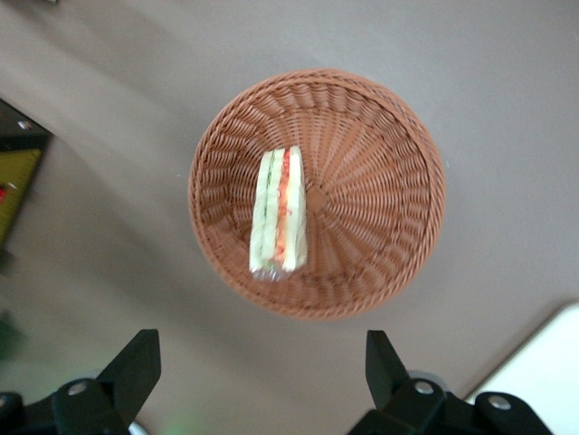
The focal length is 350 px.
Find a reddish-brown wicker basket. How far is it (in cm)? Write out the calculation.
Location: (373, 168)
Endpoints: (189, 193), (443, 193)
Size in pixels = 443 - 189 = 254 px
Physical size: about 29.0 cm
Depth = focal length * physical size / size in pixels = 350 * 29.0 / 254 = 40.0 cm
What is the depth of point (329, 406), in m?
0.55
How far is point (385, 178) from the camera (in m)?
0.43
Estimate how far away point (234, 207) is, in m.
0.46
